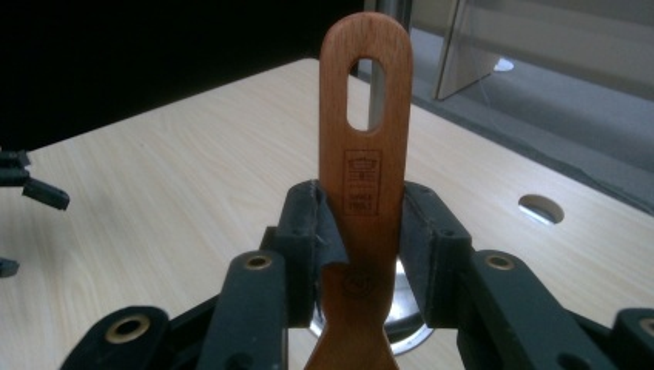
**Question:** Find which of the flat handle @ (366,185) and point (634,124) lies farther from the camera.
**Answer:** That would be point (634,124).

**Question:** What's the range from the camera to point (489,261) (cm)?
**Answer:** Roughly 7.1 cm.

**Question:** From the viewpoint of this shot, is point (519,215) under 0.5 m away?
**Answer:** yep

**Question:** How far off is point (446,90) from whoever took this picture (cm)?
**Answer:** I'd say 183.9 cm.

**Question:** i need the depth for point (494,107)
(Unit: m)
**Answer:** Looks like 1.829 m.

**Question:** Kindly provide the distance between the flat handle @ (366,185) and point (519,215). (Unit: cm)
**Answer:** Best guess: 36.6 cm.

